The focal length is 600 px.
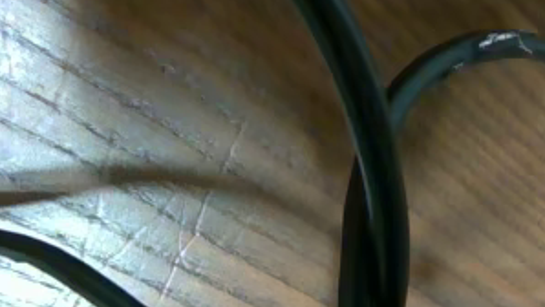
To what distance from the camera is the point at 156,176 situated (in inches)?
4.36

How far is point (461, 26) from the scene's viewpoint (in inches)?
4.18

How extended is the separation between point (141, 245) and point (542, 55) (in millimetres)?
85

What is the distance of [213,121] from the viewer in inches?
4.23

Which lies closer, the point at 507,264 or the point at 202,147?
the point at 202,147

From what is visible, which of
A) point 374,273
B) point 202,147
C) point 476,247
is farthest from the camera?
point 476,247

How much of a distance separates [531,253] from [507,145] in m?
0.033

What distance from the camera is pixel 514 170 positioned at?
0.123 metres

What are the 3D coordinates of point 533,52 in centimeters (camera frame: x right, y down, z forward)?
(5.0, -2.0, 10.9)

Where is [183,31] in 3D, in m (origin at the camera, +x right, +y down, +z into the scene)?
(-0.014, -0.019, 0.100)

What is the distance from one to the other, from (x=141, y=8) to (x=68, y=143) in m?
0.026

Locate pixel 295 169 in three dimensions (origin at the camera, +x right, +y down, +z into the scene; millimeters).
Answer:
(5, 3, 115)

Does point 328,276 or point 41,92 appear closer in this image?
point 41,92

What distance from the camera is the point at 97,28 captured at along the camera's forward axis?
0.321 ft

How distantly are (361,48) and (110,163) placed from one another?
48 millimetres

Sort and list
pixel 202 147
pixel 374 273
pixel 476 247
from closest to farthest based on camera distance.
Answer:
pixel 374 273 → pixel 202 147 → pixel 476 247

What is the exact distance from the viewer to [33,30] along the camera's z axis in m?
0.097

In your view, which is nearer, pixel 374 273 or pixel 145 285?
pixel 374 273

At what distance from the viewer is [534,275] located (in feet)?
0.456

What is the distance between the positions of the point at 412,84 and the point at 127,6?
50 mm

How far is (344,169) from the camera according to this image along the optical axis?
0.116m

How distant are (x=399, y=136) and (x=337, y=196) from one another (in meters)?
0.017

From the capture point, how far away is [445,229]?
0.127 metres
